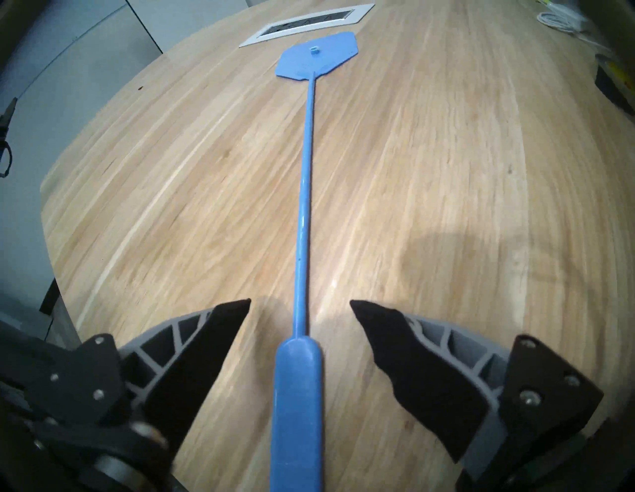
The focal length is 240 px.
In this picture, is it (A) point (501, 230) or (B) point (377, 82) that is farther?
(B) point (377, 82)

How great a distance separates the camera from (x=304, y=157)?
7.00 inches

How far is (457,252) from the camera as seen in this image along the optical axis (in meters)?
0.11

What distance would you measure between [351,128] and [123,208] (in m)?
0.25

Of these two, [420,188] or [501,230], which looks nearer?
[501,230]

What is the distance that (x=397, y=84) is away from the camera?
197 millimetres

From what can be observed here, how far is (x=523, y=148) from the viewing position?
0.421 feet

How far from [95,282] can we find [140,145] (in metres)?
0.22

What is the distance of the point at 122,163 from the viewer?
0.31 meters

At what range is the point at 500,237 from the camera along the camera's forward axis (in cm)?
10.9

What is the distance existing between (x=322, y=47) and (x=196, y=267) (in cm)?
31.3

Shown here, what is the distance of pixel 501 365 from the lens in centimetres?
6.1

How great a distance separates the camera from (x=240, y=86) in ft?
0.99

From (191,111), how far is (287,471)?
0.39 metres

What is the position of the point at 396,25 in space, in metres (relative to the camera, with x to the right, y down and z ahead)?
(0.110, -0.289, 0.275)

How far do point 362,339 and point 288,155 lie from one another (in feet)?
0.48

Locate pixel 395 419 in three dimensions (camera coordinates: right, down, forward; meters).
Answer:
(0.032, 0.071, 0.087)

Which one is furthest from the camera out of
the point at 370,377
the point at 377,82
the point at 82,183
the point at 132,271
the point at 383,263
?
the point at 82,183

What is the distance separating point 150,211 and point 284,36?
1.244 ft

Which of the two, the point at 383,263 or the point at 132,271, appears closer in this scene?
the point at 383,263

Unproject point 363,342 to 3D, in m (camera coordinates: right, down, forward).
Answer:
(0.022, 0.046, 0.106)

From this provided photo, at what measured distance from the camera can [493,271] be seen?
103mm

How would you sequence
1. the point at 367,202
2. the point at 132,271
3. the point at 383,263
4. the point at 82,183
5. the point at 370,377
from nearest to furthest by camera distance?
the point at 370,377 → the point at 383,263 → the point at 367,202 → the point at 132,271 → the point at 82,183
